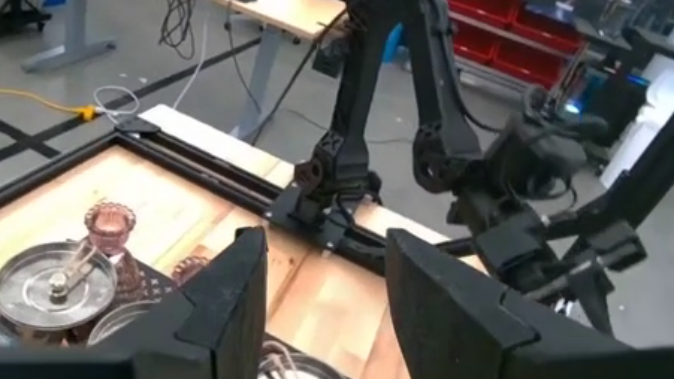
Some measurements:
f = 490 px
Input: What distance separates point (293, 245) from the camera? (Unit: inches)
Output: About 29.7 inches.
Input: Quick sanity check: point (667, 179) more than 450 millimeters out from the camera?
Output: yes
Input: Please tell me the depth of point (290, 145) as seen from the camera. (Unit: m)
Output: Maybe 2.952 meters.
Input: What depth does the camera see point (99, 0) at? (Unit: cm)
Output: Looks like 396.2 centimeters.
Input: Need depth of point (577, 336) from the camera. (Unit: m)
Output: 0.065 meters or so.
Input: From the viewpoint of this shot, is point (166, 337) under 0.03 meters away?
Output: no
